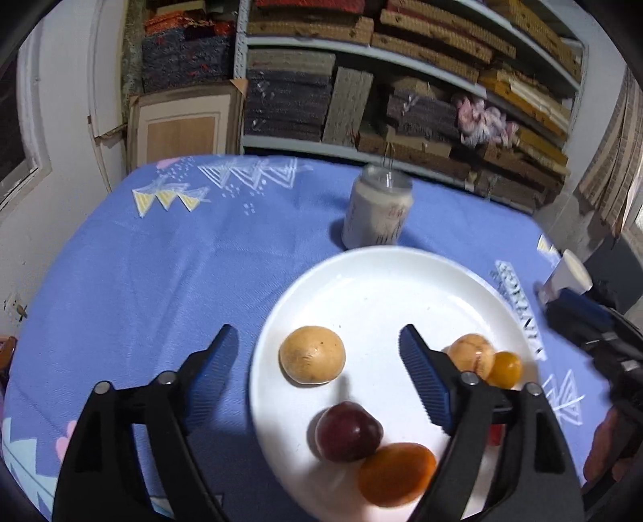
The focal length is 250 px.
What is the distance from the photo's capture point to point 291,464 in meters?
0.10

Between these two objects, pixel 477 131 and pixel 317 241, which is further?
pixel 477 131

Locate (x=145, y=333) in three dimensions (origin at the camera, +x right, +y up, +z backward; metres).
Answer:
(-0.149, -0.059, -0.171)

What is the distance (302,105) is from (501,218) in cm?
95.9

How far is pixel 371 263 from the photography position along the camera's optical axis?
0.23 metres

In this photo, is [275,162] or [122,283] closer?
[122,283]

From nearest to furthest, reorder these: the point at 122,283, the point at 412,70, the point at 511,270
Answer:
the point at 122,283 < the point at 511,270 < the point at 412,70

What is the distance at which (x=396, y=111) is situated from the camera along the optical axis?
0.93 metres

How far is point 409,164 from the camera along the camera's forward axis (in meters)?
1.09

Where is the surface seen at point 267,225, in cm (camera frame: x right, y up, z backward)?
(-5.9, 4.7, -28.8)

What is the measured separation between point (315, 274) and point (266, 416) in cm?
11.5

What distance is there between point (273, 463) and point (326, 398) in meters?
0.07

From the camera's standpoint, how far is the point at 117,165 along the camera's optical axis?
0.92 metres

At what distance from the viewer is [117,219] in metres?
0.26

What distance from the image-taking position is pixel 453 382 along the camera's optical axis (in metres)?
0.07

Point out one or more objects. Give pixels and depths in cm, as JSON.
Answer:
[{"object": "blue tablecloth", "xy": [160, 260], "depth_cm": 22.6}, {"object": "pale can", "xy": [377, 209], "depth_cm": 22.4}, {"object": "white plate", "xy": [402, 281], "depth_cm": 23.2}, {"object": "dark red plum", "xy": [348, 432], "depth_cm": 11.0}, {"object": "round tan fruit", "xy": [312, 354], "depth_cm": 14.7}, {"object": "wooden panel", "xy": [182, 124], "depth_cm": 88.0}]

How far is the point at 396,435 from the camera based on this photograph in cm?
14.1

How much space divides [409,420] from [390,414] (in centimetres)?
1.6
